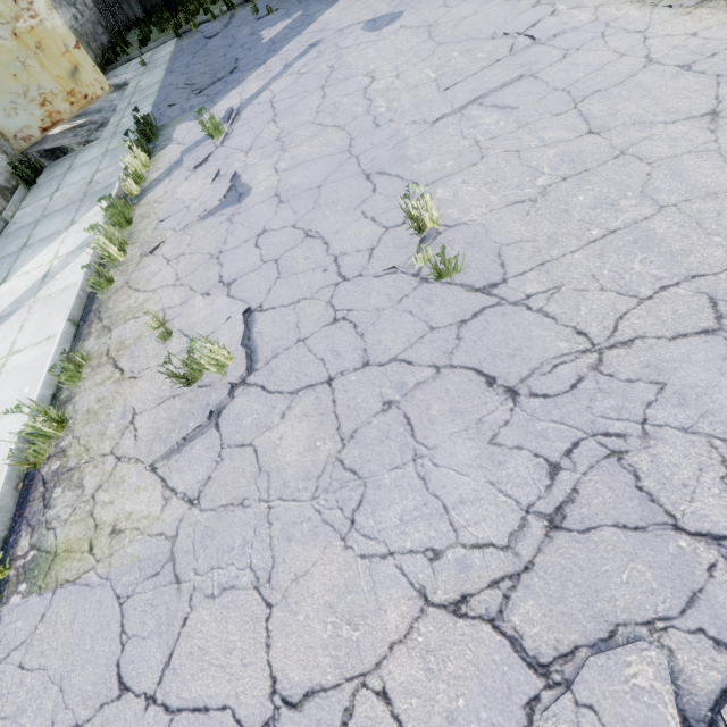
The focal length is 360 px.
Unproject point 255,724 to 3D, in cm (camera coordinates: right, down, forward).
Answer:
(-55, 184, 185)

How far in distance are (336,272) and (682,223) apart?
2755 mm

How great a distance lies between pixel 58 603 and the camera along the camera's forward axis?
2.54 meters

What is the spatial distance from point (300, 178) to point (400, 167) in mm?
1392

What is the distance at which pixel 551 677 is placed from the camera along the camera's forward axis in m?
1.62

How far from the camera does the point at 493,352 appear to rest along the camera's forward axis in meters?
2.57

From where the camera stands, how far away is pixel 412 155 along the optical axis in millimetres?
4273

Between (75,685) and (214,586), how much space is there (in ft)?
3.26

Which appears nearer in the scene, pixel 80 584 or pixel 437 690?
pixel 437 690

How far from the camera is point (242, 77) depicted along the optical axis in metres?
8.07

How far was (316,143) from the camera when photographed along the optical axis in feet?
17.1

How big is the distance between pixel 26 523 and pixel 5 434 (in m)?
1.30

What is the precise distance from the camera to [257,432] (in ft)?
9.24

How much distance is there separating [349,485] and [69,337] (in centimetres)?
401

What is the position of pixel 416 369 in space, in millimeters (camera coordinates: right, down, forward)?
(391, 46, 2689)

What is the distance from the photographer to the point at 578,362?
7.71ft

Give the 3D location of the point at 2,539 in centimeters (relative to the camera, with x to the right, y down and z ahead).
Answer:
(-295, 143, 297)

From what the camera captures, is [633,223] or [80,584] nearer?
[80,584]

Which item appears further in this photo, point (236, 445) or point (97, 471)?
point (97, 471)

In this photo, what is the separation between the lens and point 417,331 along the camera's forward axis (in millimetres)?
2875

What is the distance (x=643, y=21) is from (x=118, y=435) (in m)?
7.35

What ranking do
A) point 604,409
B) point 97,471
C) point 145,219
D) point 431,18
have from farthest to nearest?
point 431,18 → point 145,219 → point 97,471 → point 604,409

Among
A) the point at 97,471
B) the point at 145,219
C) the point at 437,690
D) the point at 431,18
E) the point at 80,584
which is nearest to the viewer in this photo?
the point at 437,690
